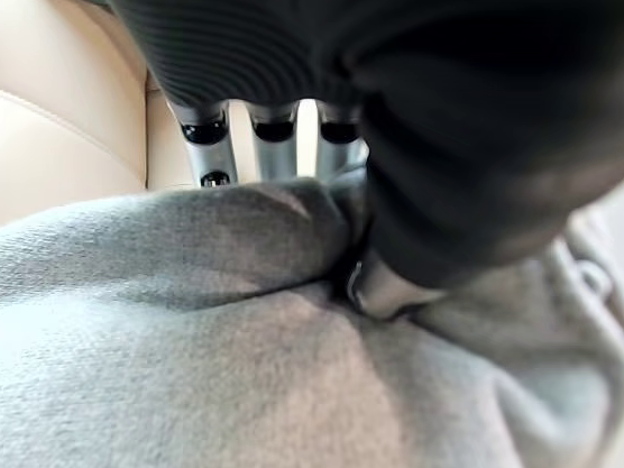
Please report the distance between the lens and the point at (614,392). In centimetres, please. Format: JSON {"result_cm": 8.0}
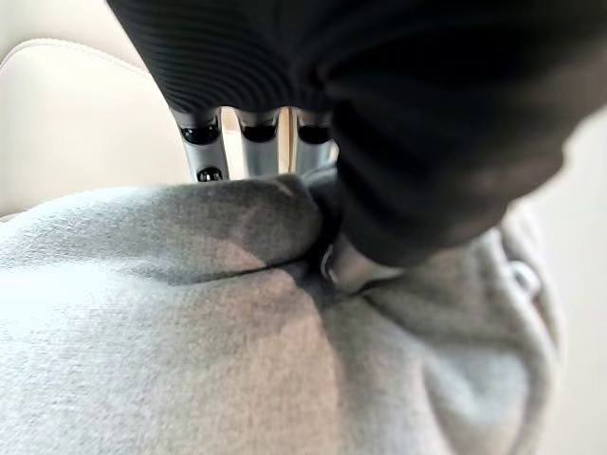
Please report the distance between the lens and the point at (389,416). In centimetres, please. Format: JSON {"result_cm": 8.1}
